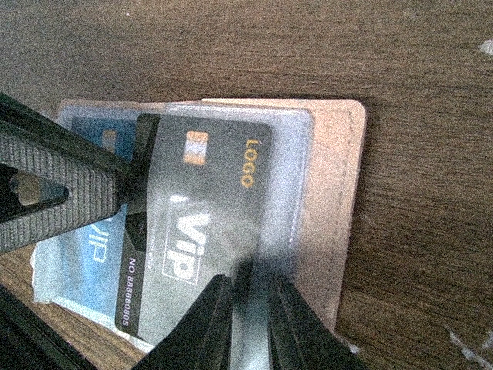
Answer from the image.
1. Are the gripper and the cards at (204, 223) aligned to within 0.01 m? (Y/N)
N
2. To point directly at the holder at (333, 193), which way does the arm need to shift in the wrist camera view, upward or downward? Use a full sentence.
In the camera picture, the jaws need to travel toward the holder at (333, 193) by going up.
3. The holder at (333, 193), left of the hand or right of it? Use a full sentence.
To grasp the holder at (333, 193), the jaws have to slide right.
